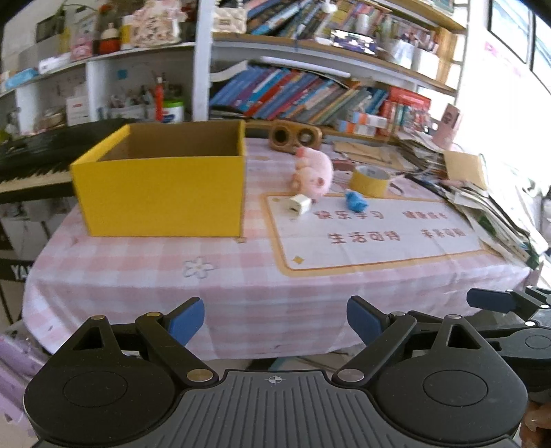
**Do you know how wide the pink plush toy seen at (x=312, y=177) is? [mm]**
67 mm

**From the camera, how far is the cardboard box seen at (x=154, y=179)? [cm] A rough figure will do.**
28 cm

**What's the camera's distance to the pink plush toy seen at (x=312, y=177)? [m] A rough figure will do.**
0.42 m

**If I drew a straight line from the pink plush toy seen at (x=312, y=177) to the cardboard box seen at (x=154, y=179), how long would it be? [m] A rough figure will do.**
0.26 m

